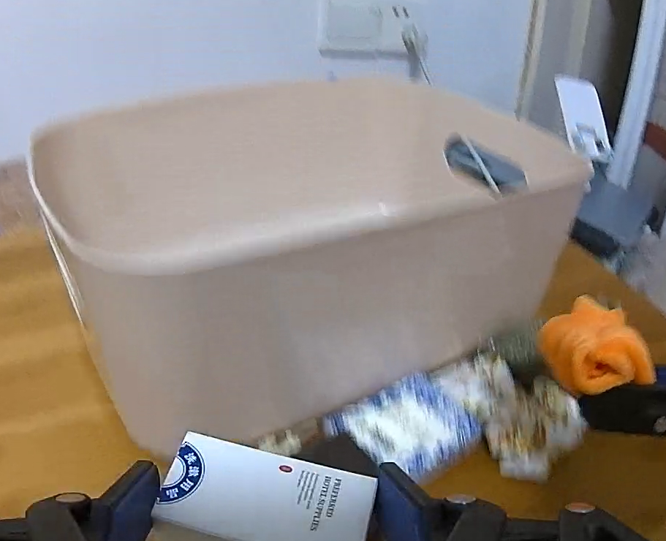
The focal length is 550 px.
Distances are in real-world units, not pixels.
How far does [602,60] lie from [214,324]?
98.1cm

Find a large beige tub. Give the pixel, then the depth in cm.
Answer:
(304, 246), 19.0 cm

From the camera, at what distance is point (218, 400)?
0.216m

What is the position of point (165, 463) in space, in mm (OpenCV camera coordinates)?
(-77, 89, 234)

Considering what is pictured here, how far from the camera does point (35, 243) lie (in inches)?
15.59

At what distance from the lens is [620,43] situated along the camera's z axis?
0.877 m

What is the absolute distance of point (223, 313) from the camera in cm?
18.9

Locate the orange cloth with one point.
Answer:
(593, 352)

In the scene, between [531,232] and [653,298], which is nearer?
[531,232]

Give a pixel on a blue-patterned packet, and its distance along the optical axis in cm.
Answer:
[406, 425], 24.3 cm

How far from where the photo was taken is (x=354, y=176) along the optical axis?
1.463 feet

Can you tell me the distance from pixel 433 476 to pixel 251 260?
0.140 metres

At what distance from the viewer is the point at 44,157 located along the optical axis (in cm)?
28.1

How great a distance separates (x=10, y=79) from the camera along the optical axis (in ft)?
1.661

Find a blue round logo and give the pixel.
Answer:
[180, 474]

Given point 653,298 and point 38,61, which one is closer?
point 38,61

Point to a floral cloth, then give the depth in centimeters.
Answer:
[531,433], 24.7 centimeters

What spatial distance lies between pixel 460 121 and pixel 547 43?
23.27 inches

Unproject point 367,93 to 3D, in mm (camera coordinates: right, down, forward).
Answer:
(29, -140, 418)

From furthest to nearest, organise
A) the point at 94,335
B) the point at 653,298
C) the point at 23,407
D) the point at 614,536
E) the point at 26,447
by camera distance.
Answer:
the point at 653,298 → the point at 23,407 → the point at 26,447 → the point at 94,335 → the point at 614,536

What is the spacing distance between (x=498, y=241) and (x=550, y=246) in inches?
2.51

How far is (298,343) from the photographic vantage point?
0.718ft
